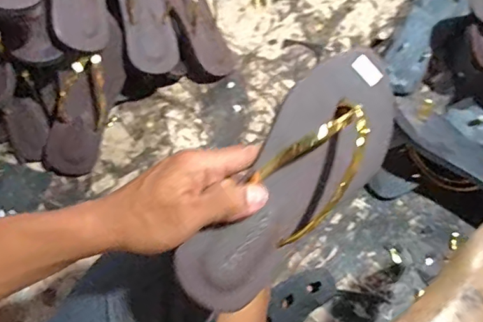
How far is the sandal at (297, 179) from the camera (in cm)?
36.4
